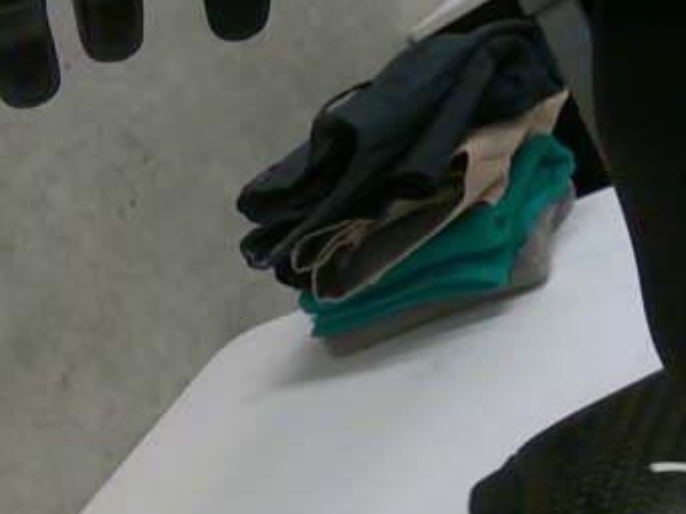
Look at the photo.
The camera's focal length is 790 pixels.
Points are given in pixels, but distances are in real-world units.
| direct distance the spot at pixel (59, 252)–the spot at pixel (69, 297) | 50 millimeters |
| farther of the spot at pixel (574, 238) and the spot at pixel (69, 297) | the spot at pixel (69, 297) |
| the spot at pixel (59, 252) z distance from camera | 832 millimeters |
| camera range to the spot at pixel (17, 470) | 707 millimeters |
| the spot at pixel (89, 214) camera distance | 882 millimeters |
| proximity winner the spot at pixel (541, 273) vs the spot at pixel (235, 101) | the spot at pixel (541, 273) |
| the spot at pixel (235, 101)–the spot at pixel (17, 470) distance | 649 millimeters |
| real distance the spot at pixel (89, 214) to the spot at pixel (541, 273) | 513 millimeters |
